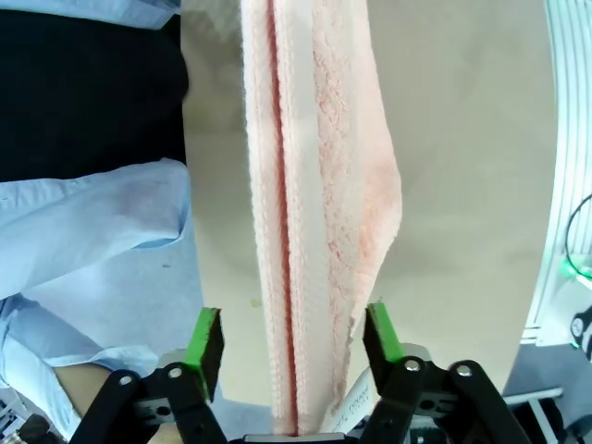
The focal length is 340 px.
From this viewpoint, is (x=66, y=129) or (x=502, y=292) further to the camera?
(x=502, y=292)

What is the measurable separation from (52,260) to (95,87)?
0.717ft

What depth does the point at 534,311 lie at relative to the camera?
0.631 metres

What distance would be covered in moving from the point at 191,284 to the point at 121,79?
4.569 feet

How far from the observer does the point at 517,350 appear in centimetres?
50.9

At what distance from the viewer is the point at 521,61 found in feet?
1.249

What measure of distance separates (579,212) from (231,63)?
0.759 meters

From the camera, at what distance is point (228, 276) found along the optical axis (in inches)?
22.37

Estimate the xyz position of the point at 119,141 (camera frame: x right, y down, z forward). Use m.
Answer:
(-0.239, -0.117, 0.404)

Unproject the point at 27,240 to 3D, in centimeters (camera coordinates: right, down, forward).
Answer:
(-27.8, 1.4, 27.0)

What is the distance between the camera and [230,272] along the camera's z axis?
0.565m

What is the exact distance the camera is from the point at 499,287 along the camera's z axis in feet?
1.591

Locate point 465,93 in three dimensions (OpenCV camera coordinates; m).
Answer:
(0.247, -0.192, 0.416)

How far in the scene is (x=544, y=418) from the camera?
131.2 centimetres

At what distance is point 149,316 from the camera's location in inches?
69.74

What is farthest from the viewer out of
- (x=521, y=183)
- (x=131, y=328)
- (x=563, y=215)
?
(x=131, y=328)

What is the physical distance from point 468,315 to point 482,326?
4.0cm

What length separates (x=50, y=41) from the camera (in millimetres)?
270

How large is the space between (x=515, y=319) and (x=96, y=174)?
701 mm

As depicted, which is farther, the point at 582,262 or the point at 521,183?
the point at 582,262

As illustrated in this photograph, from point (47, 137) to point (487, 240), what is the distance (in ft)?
2.044

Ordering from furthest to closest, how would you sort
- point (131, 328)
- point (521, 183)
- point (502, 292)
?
1. point (131, 328)
2. point (502, 292)
3. point (521, 183)

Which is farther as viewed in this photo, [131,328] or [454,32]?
[131,328]
